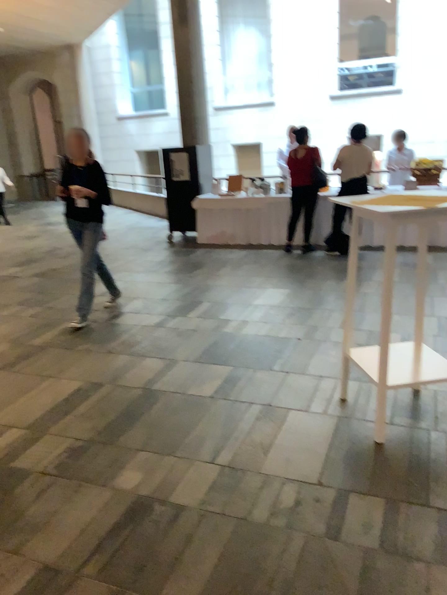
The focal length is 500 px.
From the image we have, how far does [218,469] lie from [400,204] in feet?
4.99

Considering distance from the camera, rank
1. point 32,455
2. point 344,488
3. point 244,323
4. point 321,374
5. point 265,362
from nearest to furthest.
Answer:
1. point 344,488
2. point 32,455
3. point 321,374
4. point 265,362
5. point 244,323

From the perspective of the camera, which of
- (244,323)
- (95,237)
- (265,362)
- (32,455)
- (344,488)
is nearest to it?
(344,488)

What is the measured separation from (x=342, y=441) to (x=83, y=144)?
333 cm

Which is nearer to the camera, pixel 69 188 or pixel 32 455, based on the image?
pixel 32 455

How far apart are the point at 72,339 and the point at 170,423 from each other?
66.5 inches

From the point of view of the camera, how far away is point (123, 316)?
4.62m

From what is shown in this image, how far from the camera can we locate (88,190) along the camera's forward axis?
432 centimetres

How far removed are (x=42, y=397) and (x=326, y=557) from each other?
2.09m

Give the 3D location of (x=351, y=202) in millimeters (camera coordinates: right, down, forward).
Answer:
(645, -475, 2514)

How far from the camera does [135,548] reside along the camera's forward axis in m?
1.94

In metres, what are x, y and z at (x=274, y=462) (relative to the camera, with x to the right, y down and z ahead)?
(0.24, 0.81, 2.41)

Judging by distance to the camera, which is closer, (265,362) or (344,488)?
(344,488)

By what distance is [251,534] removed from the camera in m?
1.97

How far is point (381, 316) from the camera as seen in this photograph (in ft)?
7.89

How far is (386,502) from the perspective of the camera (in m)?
2.10

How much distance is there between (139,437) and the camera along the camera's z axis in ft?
8.82

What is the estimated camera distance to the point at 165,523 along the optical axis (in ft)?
6.76

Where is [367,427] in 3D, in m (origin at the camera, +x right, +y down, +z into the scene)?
(0.76, 0.70, 2.64)

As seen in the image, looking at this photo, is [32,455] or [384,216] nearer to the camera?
[384,216]

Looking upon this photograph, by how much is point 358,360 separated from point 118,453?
135cm

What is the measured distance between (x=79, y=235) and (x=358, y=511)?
3478 millimetres

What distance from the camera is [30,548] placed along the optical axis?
1.98m
